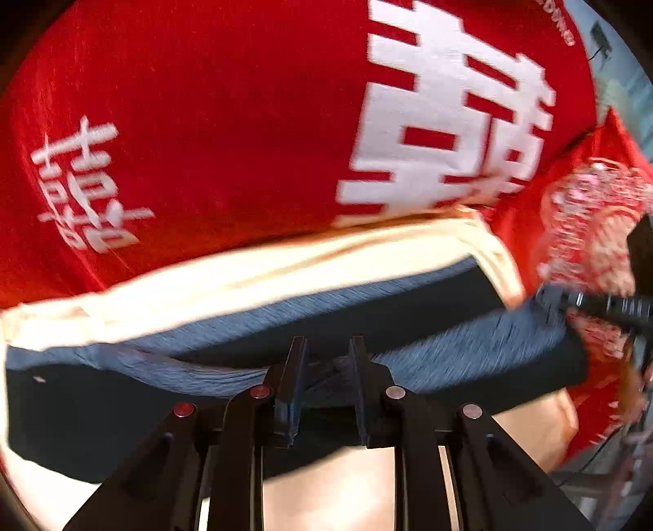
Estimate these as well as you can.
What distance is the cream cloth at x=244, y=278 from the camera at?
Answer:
0.256 metres
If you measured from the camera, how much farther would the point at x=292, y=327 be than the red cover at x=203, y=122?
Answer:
0.100 metres
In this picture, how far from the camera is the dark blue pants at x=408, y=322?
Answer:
0.253 metres
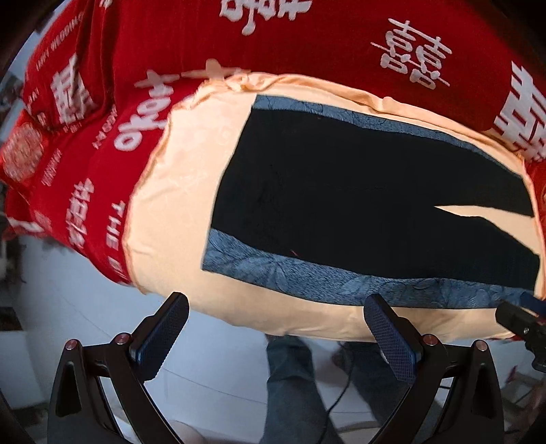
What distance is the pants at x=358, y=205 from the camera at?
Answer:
0.299 metres
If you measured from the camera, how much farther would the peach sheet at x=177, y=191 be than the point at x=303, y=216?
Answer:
0.045 metres
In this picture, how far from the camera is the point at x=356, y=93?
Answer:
0.373 metres
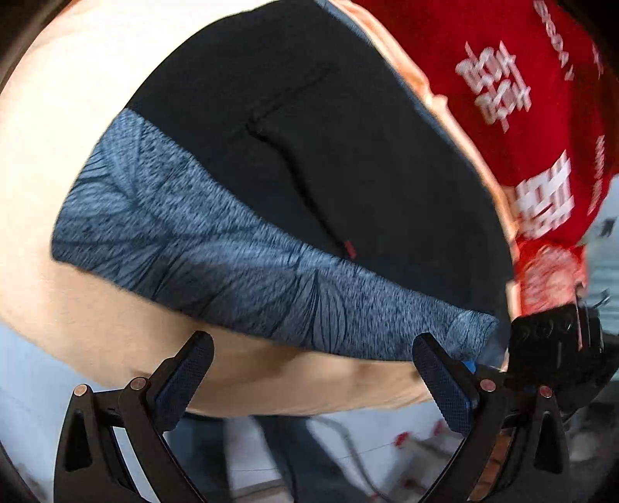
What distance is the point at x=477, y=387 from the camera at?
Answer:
0.061 metres
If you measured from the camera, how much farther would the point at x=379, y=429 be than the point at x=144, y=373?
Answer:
0.805 metres
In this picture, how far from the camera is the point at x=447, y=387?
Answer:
0.070 metres
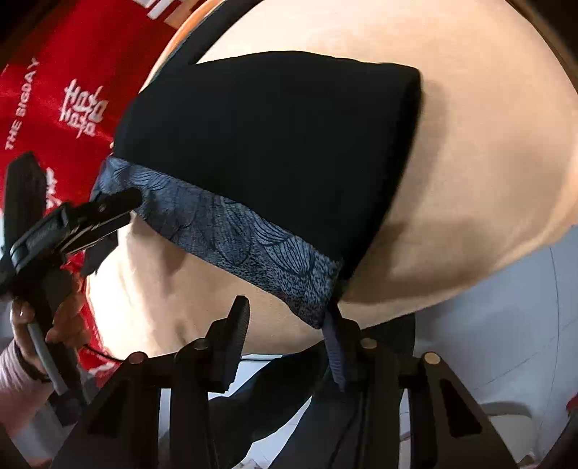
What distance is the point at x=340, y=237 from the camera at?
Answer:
0.104 metres
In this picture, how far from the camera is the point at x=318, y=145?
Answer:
0.103 metres
